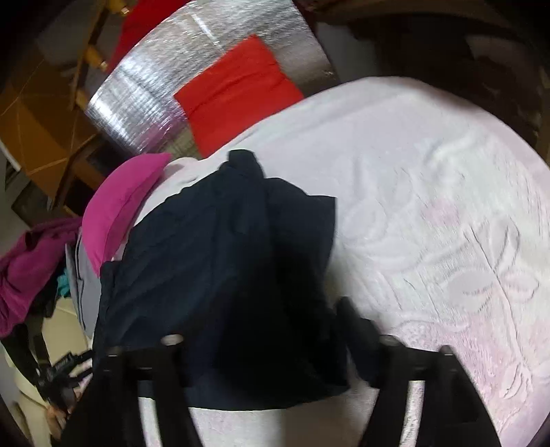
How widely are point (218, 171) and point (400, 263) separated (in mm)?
257

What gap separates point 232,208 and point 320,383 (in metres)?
0.188

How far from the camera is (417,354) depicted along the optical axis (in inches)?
2.48

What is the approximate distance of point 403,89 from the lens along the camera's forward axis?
30.7 cm

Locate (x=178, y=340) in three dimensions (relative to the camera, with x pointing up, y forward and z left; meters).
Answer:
(-0.040, 0.071, 0.040)

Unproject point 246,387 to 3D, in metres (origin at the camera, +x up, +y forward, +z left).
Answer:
(-0.099, 0.116, 0.021)

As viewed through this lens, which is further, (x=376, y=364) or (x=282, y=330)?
(x=282, y=330)

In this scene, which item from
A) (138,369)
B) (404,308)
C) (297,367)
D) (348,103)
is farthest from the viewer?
(348,103)

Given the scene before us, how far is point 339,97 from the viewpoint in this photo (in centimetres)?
40.5

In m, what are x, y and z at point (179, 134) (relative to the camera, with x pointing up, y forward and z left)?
(0.493, 0.804, 0.458)

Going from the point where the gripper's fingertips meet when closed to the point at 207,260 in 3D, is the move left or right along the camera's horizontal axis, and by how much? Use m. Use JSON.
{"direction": "left", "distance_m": 0.071}

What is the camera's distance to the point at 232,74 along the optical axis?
0.559 m

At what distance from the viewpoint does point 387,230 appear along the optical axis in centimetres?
18.5

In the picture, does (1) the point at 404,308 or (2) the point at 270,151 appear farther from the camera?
(2) the point at 270,151

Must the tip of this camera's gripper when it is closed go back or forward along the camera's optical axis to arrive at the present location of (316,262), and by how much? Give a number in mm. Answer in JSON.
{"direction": "forward", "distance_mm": 34}

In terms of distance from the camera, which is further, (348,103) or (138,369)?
(348,103)

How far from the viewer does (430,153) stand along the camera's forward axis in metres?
0.200

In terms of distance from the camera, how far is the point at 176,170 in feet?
1.813

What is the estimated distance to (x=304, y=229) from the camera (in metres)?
0.182

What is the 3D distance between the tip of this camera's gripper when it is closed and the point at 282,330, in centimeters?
2.2

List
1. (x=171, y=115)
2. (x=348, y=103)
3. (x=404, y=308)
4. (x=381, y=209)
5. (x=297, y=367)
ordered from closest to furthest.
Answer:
(x=297, y=367)
(x=404, y=308)
(x=381, y=209)
(x=348, y=103)
(x=171, y=115)

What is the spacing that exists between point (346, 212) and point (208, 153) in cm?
56.3

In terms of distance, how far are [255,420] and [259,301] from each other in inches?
4.67

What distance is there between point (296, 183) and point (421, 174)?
169 mm

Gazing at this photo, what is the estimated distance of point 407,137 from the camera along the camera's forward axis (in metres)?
0.233

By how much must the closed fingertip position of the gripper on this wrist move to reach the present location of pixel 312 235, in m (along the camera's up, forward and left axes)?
(0.041, 0.049, -0.028)

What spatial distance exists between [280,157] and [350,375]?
337mm
